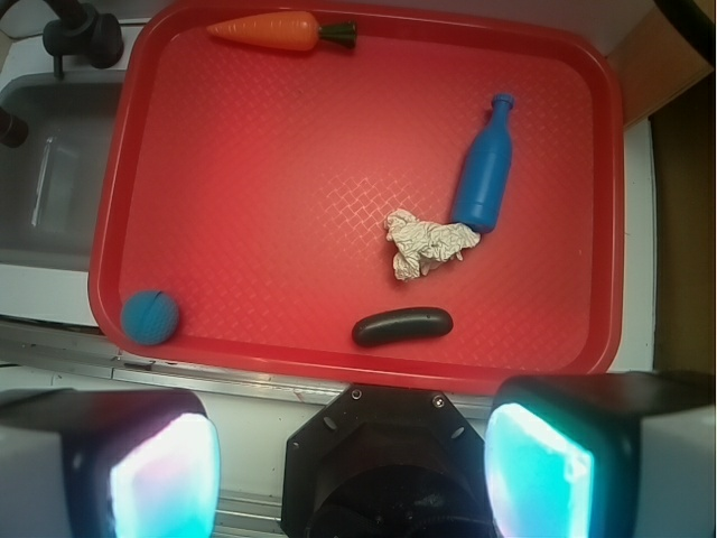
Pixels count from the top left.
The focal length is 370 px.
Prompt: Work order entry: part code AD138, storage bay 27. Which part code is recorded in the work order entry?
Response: The part code recorded is AD138.

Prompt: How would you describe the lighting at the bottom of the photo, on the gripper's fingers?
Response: Bright, overexposed glow with a cyan tint

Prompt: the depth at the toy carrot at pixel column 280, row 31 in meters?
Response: 0.293 m

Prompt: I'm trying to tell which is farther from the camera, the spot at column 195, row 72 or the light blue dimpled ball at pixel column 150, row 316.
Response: The spot at column 195, row 72

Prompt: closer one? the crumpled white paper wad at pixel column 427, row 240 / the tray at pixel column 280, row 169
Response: The crumpled white paper wad

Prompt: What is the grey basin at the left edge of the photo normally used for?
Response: Washing items with water

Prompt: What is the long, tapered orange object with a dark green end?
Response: It is a toy carrot.

